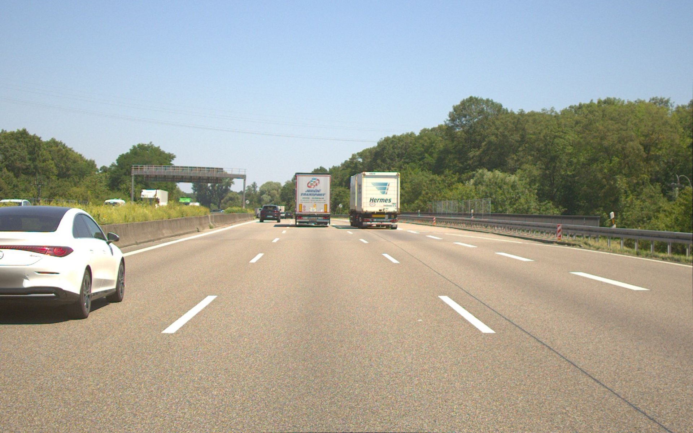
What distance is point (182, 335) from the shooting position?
14441mm

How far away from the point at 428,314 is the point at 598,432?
8.84 meters

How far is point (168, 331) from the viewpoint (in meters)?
14.9

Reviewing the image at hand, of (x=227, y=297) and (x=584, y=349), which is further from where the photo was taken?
(x=227, y=297)

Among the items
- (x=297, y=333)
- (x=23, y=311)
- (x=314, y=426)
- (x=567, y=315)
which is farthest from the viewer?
(x=567, y=315)

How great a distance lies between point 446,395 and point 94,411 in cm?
281

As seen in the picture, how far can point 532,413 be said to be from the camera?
29.9ft

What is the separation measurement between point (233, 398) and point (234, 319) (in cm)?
646

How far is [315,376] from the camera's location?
36.3ft

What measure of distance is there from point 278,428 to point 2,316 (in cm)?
561

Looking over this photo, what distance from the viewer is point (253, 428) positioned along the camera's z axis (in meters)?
8.45

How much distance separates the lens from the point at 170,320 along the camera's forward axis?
52.4ft

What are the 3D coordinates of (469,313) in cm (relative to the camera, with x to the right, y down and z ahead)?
(177, 143, 1750)

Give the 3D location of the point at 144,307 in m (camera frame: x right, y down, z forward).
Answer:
(-2.92, 1.38, 18.05)

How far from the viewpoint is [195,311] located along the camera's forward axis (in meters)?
17.5

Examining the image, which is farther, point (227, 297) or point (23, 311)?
point (227, 297)

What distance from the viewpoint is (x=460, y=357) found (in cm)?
1255

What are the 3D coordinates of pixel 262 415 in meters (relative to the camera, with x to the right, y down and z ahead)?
(-0.59, 1.47, 9.01)

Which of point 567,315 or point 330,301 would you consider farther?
point 330,301

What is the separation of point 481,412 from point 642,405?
1346 mm

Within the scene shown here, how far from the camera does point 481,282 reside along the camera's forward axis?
24.5m

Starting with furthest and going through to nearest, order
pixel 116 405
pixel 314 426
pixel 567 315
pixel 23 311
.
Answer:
pixel 567 315, pixel 23 311, pixel 116 405, pixel 314 426

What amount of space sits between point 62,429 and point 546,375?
15.2ft
